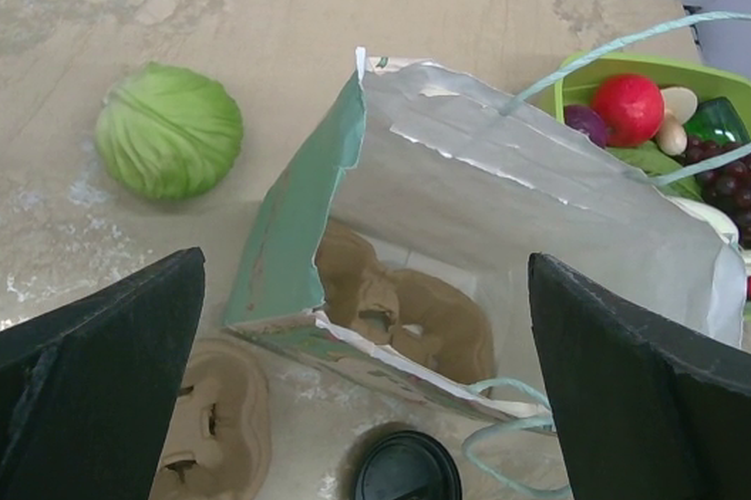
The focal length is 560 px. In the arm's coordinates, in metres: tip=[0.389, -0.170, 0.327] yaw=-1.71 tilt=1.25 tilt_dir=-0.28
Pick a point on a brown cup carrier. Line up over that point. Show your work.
Brown cup carrier: pixel (408, 310)
Where the gripper would land: (306, 299)
Error right in the picture ~ 0.145 m
Error up in the picture ~ 0.034 m
Picture right, in the arm's axes = (cos(yaw), sin(yaw)) = (cos(-1.71), sin(-1.71)) = (-0.139, -0.990)
Picture up, in the arm's axes = (-sin(yaw), cos(yaw)) = (0.990, -0.139)
Move = error right * picture right + error up * picture up = 0.145 * (-0.139, -0.990) + 0.034 * (0.990, -0.139) = (0.014, -0.148) m
Goal = tip + move = (0.389, -0.170) + (0.014, -0.148) = (0.403, -0.318) m
Length of the move = sqrt(0.014**2 + (-0.148)**2) = 0.149 m
Lined up already (within 0.02 m)? 0.149 >= 0.02, so no
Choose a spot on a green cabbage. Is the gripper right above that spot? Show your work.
Green cabbage: pixel (168, 132)
Where the gripper would land: (306, 299)
Error right in the picture ~ -0.059 m
Error up in the picture ~ 0.131 m
Picture right, in the arm's axes = (cos(yaw), sin(yaw)) = (cos(-1.71), sin(-1.71)) = (-0.139, -0.990)
Picture up, in the arm's axes = (-sin(yaw), cos(yaw)) = (0.990, -0.139)
Move = error right * picture right + error up * picture up = -0.059 * (-0.139, -0.990) + 0.131 * (0.990, -0.139) = (0.138, 0.040) m
Goal = tip + move = (0.389, -0.170) + (0.138, 0.040) = (0.527, -0.130) m
Length of the move = sqrt(0.138**2 + 0.040**2) = 0.144 m
Lined up (within 0.02 m)? 0.144 >= 0.02, so no
